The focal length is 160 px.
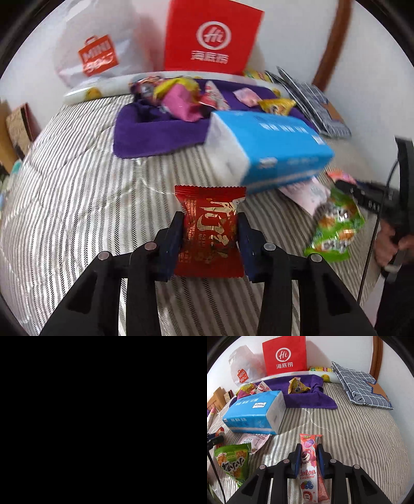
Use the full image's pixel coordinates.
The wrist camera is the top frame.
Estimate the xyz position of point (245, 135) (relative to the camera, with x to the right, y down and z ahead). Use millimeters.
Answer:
(32, -36, 138)

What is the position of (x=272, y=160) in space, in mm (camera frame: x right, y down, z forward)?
(54, -13, 130)

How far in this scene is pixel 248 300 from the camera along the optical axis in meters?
0.100

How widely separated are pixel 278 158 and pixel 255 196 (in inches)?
2.13

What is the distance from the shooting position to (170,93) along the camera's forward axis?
0.590 ft

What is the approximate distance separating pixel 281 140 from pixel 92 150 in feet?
0.771

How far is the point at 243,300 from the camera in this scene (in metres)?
0.099

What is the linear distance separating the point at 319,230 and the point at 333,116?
1.701ft

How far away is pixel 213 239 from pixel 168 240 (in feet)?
0.103

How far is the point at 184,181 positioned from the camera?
168mm

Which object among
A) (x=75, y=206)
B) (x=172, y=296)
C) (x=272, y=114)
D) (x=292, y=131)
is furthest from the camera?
(x=272, y=114)

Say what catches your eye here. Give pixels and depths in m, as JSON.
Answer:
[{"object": "striped bed cover", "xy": [77, 206], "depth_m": 0.120}, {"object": "red foil snack packet", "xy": [210, 206], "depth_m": 0.105}]

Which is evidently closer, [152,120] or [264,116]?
[264,116]

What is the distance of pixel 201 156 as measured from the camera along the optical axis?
197mm

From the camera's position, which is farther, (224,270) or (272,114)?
(272,114)

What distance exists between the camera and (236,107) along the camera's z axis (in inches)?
12.25

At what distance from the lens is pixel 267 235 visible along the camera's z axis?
0.139 meters

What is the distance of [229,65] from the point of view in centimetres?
36.3
